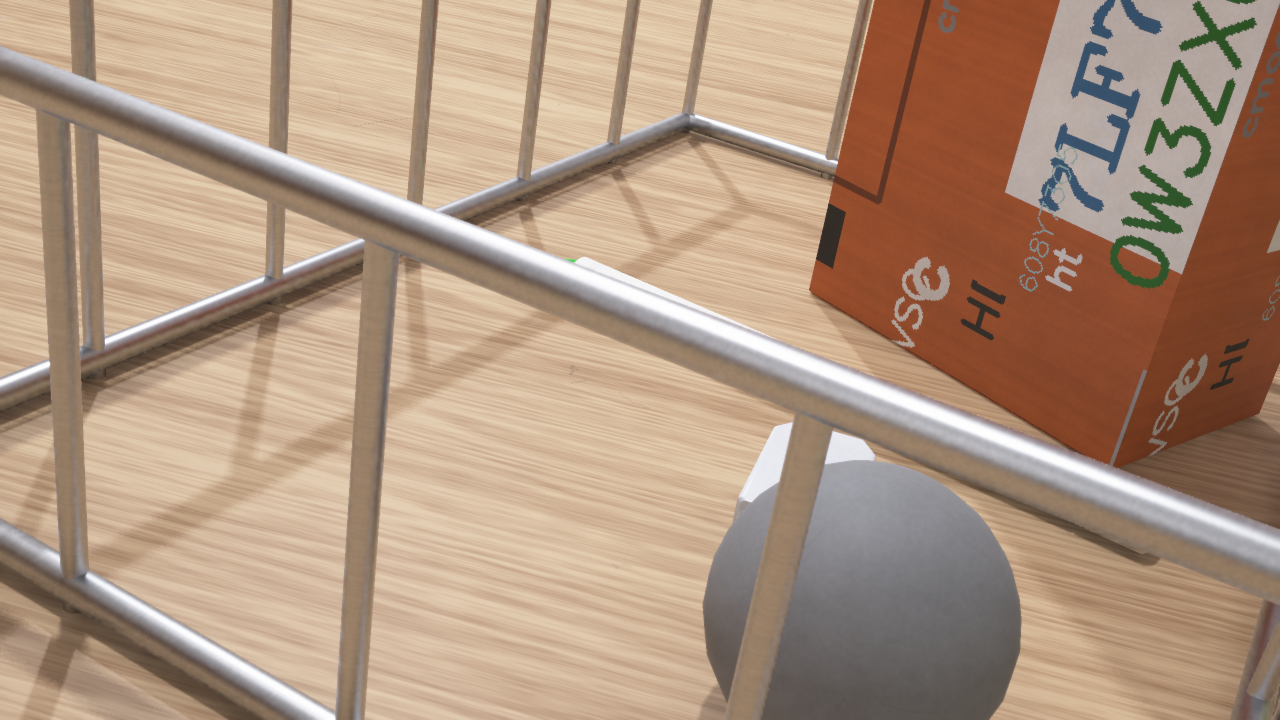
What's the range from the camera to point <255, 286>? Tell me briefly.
Maybe 11.1 inches.
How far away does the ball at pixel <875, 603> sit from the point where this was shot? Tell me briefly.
It's roughly 6.6 inches from the lens.
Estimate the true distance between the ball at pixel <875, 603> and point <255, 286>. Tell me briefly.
I get 6.5 inches.
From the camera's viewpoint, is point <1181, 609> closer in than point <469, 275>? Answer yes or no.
no
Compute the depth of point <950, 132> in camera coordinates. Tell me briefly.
11.7 inches, roughly.
